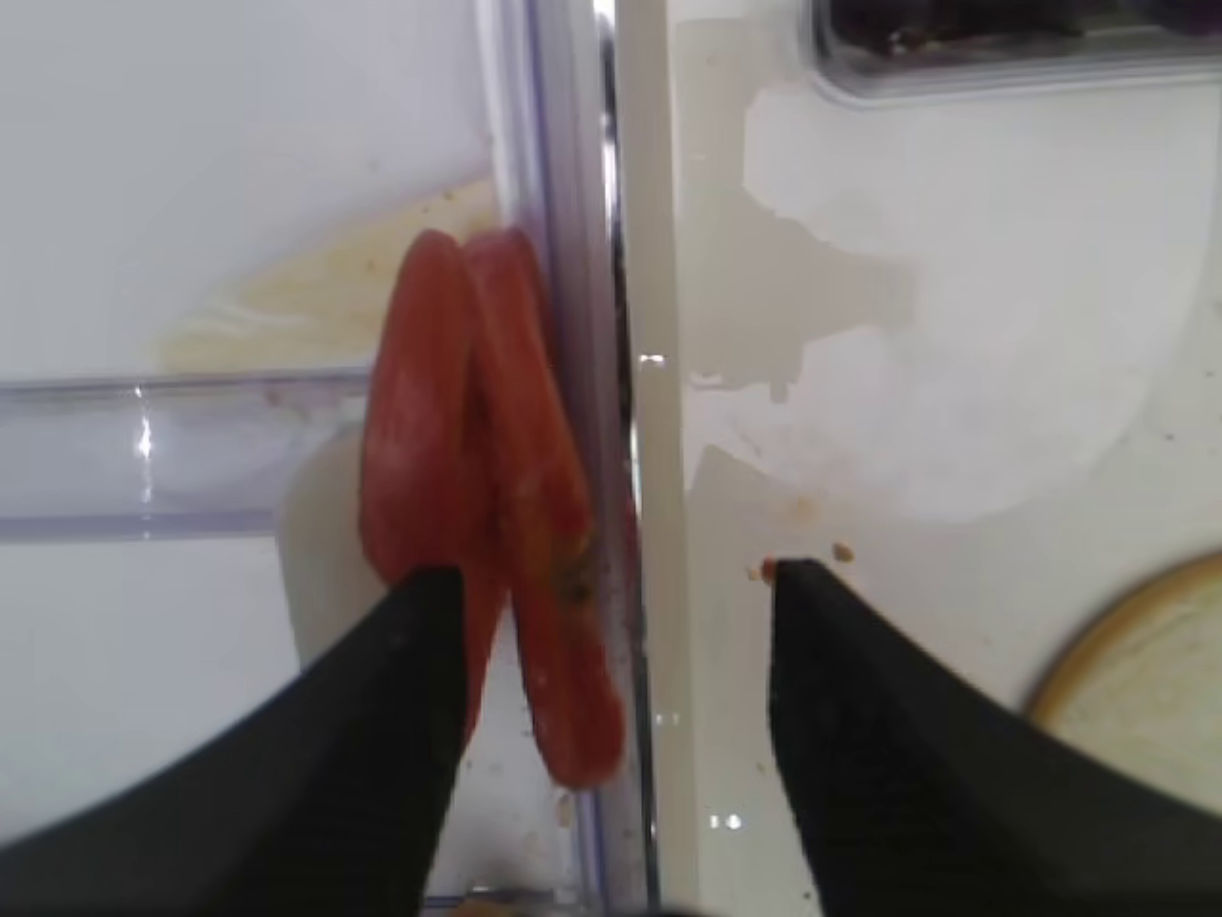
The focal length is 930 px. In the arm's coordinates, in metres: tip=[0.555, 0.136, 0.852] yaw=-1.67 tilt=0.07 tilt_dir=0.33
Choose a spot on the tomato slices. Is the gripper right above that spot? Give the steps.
Tomato slices: at (499, 575)
Going straight down, the gripper lands at: (625, 448)
Offset right in the image: about -0.019 m
Offset up in the image: about -0.008 m
Image right, in the arm's axes = (cos(yaw), sin(yaw)) = (cos(-1.67), sin(-1.67)) = (-0.099, -0.995)
Image up, in the arm's axes = (-sin(yaw), cos(yaw)) = (0.995, -0.099)
Move = offset right * image right + offset up * image up = -0.019 * (-0.099, -0.995) + (-0.008) * (0.995, -0.099) = (-0.006, 0.020) m
Goal = tip + move = (0.555, 0.136) + (-0.006, 0.020) = (0.549, 0.156) m
Distance to move = sqrt((-0.006)^2 + 0.020^2) = 0.021 m
Lined up (within 0.02 m)? 0.021 >= 0.02, so no
